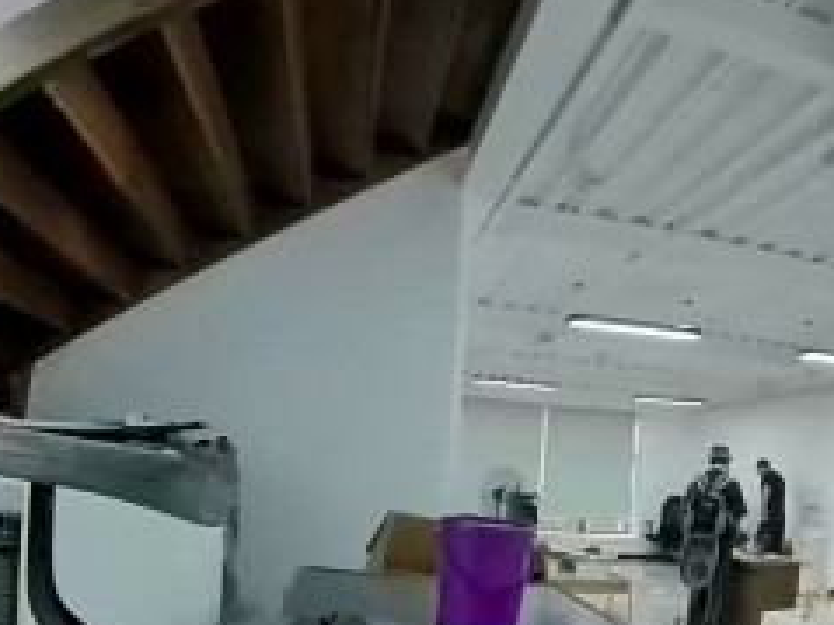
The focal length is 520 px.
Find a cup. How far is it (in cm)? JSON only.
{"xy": [483, 574], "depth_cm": 78.5}
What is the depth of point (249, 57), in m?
1.284
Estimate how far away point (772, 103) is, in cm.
170.8
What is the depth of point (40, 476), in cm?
73.0
